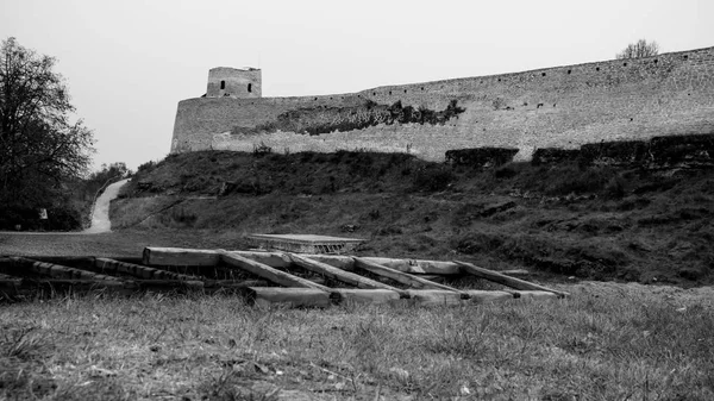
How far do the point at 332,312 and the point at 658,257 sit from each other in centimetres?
1392

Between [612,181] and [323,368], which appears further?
[612,181]

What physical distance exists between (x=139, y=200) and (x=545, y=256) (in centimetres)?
2875

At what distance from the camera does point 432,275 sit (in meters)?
10.8

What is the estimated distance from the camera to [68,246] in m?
17.9

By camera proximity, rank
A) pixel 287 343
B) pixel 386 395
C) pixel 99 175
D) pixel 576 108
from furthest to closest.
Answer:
pixel 99 175 > pixel 576 108 > pixel 287 343 > pixel 386 395

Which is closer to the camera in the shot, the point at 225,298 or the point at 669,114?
the point at 225,298

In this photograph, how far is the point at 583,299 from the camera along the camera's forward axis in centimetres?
970

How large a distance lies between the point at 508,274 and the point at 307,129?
29.7 metres

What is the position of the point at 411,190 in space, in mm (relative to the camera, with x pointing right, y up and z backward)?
(2775, 488, -30312)

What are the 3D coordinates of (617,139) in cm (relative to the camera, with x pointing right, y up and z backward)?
(1156, 270, -2630)

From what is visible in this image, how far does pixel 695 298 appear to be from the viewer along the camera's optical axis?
507 inches

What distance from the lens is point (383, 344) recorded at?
4898 millimetres

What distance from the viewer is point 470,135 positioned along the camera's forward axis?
3183 cm

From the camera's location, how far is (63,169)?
26484mm

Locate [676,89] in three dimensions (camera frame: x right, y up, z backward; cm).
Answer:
(1346, 466, -2492)

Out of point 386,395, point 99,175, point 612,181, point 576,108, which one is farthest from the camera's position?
point 99,175

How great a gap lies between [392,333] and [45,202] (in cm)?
2545

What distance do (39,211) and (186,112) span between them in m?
21.2

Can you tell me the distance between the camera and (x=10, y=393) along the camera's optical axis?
2.99 meters

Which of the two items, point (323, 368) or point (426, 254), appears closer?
point (323, 368)

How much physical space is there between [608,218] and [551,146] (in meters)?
8.47

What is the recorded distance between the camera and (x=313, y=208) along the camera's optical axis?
100 feet
